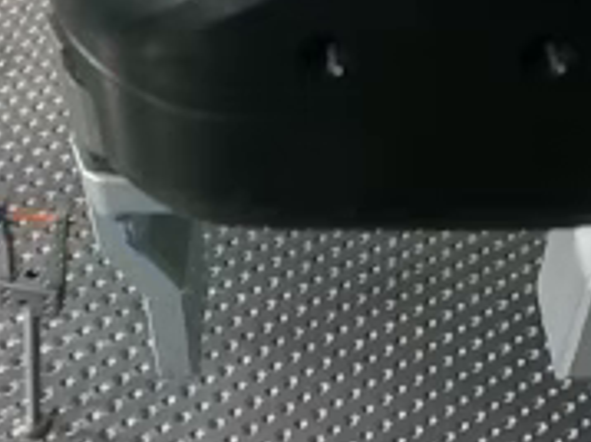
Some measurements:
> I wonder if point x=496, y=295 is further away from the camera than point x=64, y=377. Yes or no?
Yes
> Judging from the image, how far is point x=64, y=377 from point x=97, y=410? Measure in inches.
Taking depth into account, point x=64, y=377 and point x=97, y=410 are 1.2 inches apart.
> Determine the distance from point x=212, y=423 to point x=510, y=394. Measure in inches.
Measured point to point, point x=212, y=423 and point x=510, y=394 are 7.7 inches apart.
